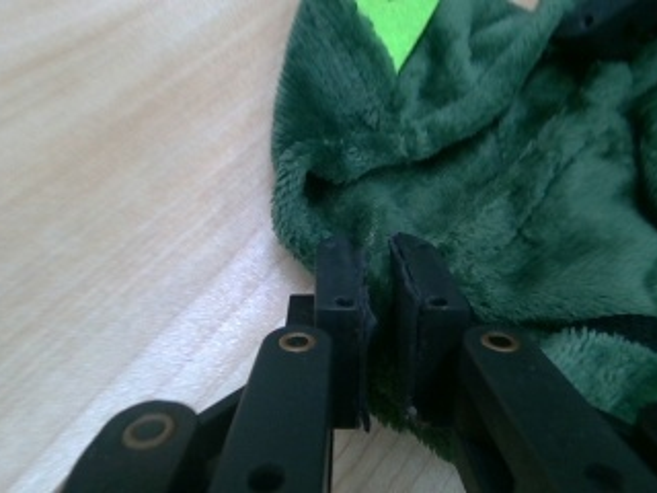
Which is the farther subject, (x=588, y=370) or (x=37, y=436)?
(x=37, y=436)

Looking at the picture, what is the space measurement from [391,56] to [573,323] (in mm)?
75

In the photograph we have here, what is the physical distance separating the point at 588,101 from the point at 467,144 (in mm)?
38

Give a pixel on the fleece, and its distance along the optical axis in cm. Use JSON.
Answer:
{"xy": [508, 194], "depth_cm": 11.1}

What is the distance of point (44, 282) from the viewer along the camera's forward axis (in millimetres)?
119

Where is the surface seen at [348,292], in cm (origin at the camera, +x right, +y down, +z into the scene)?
(0.3, 0.8, 7.9)

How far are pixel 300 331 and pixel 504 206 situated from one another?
65mm

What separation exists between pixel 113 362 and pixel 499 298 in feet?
0.318

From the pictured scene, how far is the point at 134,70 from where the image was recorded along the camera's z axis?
0.139 metres

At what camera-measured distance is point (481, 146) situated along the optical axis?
118mm

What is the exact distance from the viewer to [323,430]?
0.054 m

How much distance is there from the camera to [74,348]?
11.5cm

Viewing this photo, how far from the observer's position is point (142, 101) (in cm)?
13.6

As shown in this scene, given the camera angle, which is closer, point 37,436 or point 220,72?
point 37,436

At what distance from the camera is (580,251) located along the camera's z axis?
0.104 meters

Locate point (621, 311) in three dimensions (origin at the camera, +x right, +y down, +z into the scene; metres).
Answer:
(0.061, 0.014, 0.093)

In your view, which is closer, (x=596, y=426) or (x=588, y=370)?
(x=596, y=426)

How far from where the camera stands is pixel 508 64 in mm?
108
